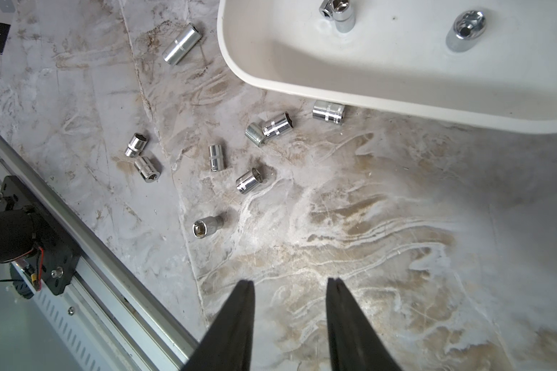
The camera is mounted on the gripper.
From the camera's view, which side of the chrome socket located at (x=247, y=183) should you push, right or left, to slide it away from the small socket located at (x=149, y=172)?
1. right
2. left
2

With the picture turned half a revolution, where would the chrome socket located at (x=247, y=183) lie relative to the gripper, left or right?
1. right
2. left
1

